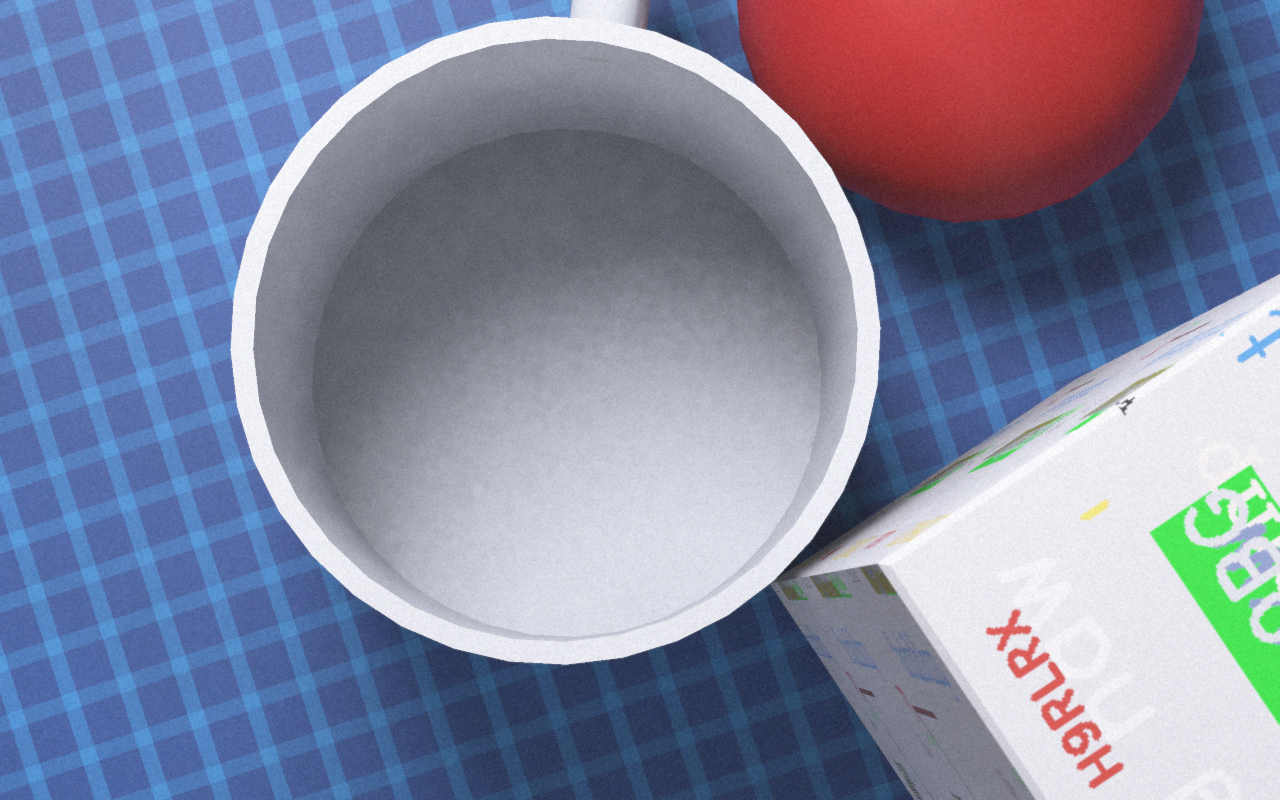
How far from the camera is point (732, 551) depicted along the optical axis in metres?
0.589

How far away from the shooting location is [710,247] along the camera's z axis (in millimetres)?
592

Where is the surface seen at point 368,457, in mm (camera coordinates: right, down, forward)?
(-43, 9, 590)

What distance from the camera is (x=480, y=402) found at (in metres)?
0.590

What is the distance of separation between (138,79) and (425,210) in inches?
2.02

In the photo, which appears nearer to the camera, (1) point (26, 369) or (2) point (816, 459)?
(2) point (816, 459)

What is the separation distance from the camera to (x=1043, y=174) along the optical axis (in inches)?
21.60

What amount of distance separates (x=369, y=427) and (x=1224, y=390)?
0.270 metres

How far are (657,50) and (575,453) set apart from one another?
10.7 cm

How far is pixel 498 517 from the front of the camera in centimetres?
58.9

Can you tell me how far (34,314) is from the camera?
0.595 meters

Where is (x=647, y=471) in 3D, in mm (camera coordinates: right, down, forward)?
(1, 11, 590)

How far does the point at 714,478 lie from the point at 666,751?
44mm

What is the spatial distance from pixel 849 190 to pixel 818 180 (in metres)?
0.099

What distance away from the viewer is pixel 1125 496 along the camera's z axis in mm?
337

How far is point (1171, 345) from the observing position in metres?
0.411

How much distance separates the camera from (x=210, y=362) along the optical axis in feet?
1.951

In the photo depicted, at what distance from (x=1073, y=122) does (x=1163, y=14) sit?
21 mm

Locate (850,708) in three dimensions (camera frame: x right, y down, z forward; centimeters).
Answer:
(3.3, 4.9, 59.2)

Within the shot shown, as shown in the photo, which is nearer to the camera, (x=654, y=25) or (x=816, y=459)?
(x=816, y=459)
